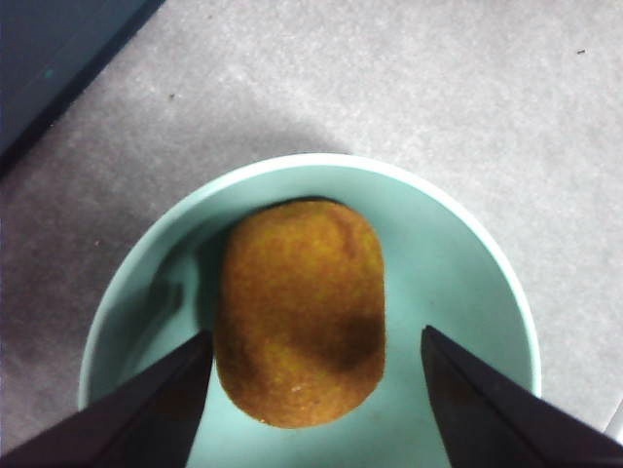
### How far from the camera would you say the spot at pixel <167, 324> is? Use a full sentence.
The camera depth at the spot at pixel <167, 324> is 0.142 metres.

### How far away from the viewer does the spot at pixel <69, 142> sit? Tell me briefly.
The depth of the spot at pixel <69, 142> is 0.159 metres.

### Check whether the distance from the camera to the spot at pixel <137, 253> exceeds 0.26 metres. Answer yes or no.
No.

